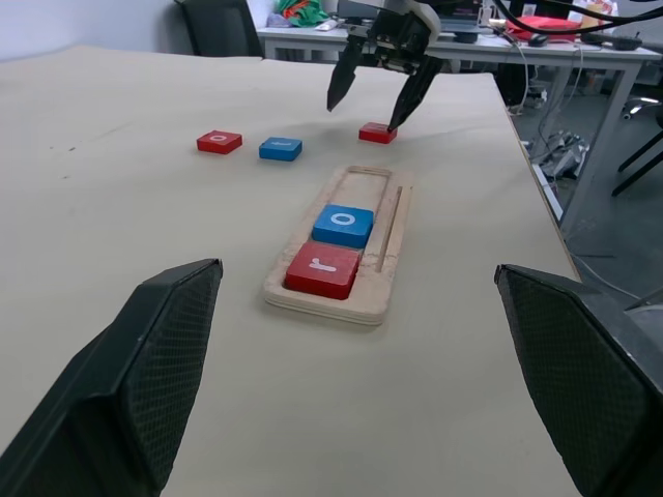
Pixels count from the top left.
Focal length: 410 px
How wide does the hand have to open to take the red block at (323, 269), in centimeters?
3.1 cm

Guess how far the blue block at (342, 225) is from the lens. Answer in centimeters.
22.3 cm

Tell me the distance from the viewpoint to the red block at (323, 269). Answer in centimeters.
18.7 cm

